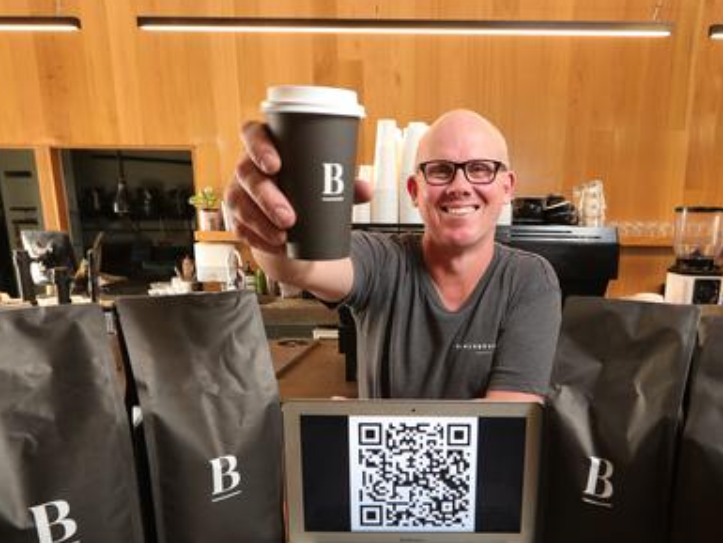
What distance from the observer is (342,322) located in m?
1.93

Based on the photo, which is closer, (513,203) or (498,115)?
(513,203)

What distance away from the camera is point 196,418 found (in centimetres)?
71

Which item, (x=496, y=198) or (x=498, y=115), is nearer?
(x=496, y=198)

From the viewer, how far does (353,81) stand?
3.82 m

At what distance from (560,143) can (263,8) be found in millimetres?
2598

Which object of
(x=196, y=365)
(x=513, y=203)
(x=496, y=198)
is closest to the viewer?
(x=196, y=365)

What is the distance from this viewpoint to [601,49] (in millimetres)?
3409

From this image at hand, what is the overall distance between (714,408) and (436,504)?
0.42 meters

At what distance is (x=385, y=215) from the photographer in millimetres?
2239

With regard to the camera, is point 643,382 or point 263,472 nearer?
point 643,382

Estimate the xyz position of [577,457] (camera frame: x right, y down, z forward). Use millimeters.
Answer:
(306, 262, 610)

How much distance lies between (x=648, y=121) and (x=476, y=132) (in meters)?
3.23

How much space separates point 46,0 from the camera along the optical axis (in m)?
4.13

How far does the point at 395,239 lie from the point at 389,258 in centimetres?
9

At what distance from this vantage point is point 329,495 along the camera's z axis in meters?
0.74

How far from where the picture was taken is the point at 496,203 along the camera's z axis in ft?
3.79

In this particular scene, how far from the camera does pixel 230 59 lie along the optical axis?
3.96 metres

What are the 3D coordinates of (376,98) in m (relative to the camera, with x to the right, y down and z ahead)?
(0.16, -1.40, 3.81)

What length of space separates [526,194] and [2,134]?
4333 mm

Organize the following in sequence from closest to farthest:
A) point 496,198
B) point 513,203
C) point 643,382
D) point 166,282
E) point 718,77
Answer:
1. point 643,382
2. point 496,198
3. point 513,203
4. point 718,77
5. point 166,282

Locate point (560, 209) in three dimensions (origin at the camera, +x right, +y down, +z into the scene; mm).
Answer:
(1172, -363, 2551)

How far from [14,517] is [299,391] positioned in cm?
123
